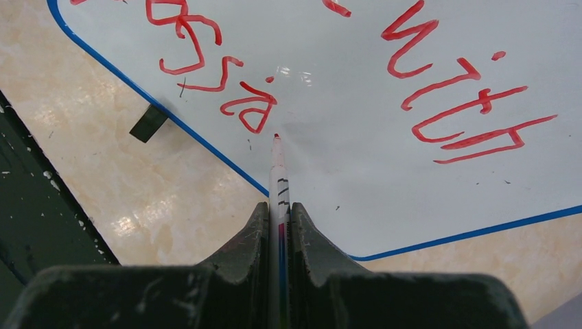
I need the actual distance from pixel (427, 120) to pixel (66, 132), not the on-screen one.
A: 0.252 meters
B: 0.174 meters
=> A: 0.252 meters
Any idea how far pixel (89, 194) is from pixel (547, 84)?
A: 0.301 meters
B: 0.190 meters
C: 0.120 meters
=> A: 0.301 meters
What depth does the camera see pixel (89, 194) at?
A: 0.485 meters
B: 0.238 meters
=> B: 0.238 meters
Let me know the depth of pixel (547, 84).
A: 0.066 meters
B: 0.458 meters
C: 0.126 meters
D: 0.240 meters
=> C: 0.126 meters
How far back from the lens is pixel (427, 120)?
A: 0.157 meters
B: 0.073 meters
C: 0.034 meters
=> A: 0.157 meters
Pixel (531, 68) is how far from the camera?
A: 0.059 meters
B: 0.263 meters
C: 0.556 meters
D: 0.124 meters
=> D: 0.124 meters
